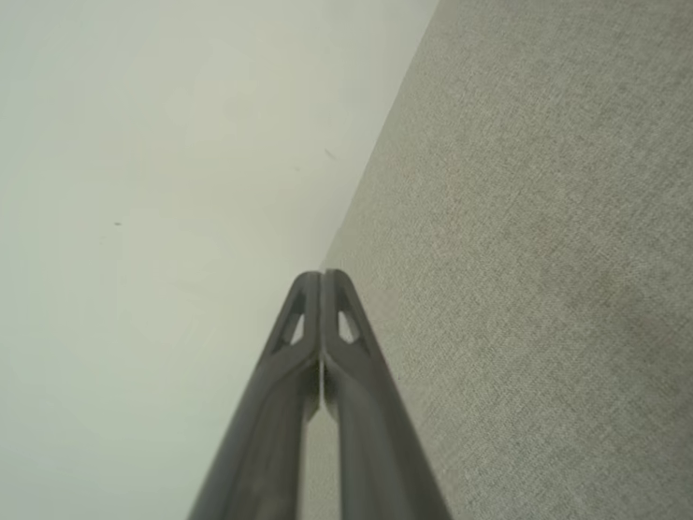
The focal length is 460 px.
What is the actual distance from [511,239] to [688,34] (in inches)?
4.02

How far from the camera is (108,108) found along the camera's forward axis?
1.826 feet

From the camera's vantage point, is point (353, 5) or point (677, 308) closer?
point (677, 308)

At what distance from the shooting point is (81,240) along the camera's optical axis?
24.48 inches

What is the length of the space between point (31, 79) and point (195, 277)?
0.31 metres

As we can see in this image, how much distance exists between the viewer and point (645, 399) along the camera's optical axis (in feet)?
0.47

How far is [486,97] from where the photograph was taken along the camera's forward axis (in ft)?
0.95

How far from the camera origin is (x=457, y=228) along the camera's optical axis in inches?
10.81

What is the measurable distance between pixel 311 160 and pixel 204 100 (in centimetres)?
15.0

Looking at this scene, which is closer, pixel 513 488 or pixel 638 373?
pixel 638 373

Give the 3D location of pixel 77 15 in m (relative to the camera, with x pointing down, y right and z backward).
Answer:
(-0.272, -0.299, -0.504)

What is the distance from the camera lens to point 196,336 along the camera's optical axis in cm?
71.1

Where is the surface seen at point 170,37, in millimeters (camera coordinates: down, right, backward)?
(-256, -202, -529)

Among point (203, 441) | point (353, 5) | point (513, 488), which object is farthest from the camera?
point (203, 441)

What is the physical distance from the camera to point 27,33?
48.8cm

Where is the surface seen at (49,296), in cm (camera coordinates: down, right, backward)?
(4.8, -40.3, -61.0)

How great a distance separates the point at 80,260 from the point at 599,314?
0.65 metres

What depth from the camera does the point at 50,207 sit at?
58.0 cm

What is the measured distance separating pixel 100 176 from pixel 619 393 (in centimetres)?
62.0

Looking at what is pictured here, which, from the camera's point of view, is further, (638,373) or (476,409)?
(476,409)

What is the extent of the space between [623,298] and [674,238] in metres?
0.03

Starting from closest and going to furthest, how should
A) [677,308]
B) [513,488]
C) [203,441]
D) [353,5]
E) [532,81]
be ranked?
[677,308]
[513,488]
[532,81]
[353,5]
[203,441]

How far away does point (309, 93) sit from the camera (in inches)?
22.44
